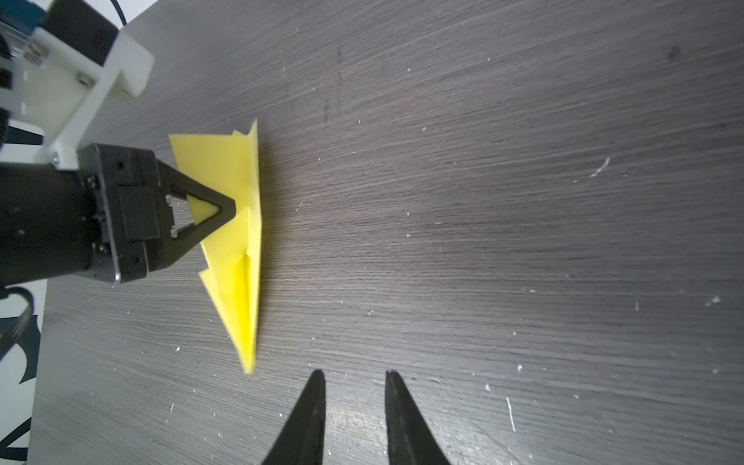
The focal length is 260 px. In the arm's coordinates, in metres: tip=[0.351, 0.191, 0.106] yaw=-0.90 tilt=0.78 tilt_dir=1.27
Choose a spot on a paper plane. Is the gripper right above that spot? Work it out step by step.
Paper plane: at (237, 282)
Going straight down, the gripper lands at: (419, 334)
Offset right in the picture ~ -0.162 m
Offset up in the picture ~ 0.031 m
Picture right, in the arm's axes = (cos(yaw), sin(yaw)) = (cos(-0.90), sin(-0.90)) = (0.622, -0.783)
Picture up, in the arm's axes = (-sin(yaw), cos(yaw)) = (0.783, 0.622)
Move = offset right * picture right + offset up * picture up = -0.162 * (0.622, -0.783) + 0.031 * (0.783, 0.622) = (-0.076, 0.146) m
Goal = tip + move = (0.351, 0.191) + (-0.076, 0.146) = (0.275, 0.337) m
Length of the move = sqrt((-0.076)**2 + 0.146**2) = 0.165 m
Lined up (within 0.02 m)? 0.165 >= 0.02, so no
